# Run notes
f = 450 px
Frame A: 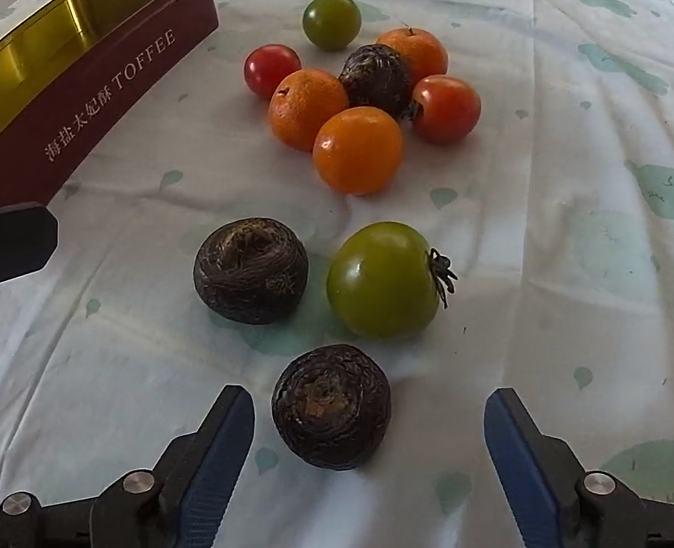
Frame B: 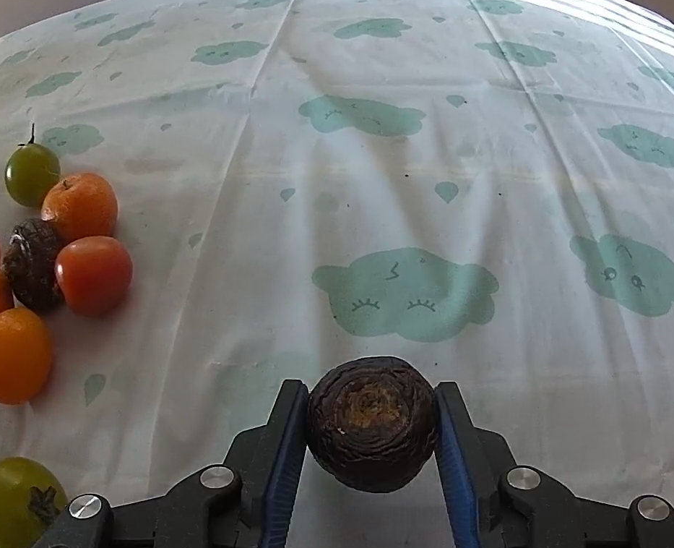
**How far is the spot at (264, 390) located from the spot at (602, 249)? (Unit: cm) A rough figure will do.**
16

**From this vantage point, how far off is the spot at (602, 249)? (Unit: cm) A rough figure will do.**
18

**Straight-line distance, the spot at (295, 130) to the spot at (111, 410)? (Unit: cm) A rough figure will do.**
17

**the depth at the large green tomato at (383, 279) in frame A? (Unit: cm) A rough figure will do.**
13

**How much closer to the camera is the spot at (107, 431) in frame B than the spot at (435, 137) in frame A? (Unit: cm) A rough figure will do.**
5

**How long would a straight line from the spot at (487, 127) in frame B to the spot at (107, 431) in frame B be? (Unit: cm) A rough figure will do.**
24

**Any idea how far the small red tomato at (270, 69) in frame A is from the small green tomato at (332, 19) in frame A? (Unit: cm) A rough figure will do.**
6

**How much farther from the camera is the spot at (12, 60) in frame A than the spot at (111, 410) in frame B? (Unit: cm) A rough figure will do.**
13

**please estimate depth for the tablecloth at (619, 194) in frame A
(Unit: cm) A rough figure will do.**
18

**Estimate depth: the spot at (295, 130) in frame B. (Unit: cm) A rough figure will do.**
24

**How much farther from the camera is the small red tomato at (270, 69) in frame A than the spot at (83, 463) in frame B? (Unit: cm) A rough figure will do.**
8

